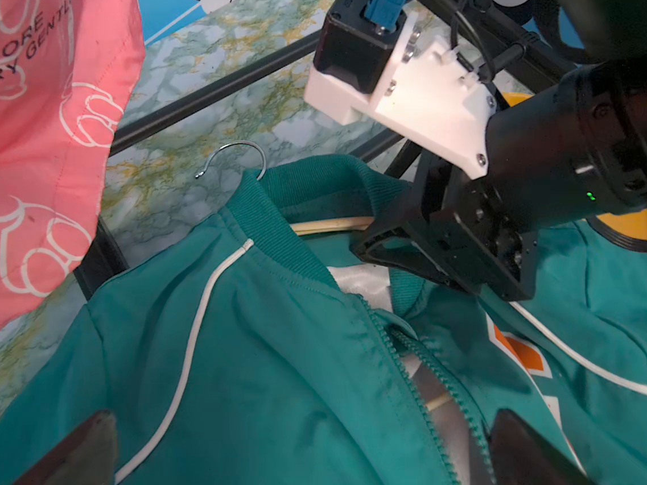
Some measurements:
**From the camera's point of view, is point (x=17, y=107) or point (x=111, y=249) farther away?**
point (x=111, y=249)

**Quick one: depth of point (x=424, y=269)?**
0.232 m

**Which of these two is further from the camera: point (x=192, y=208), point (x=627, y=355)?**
point (x=192, y=208)

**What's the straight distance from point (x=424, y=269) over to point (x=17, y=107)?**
0.224 m

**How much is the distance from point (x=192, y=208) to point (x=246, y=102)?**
0.147 m

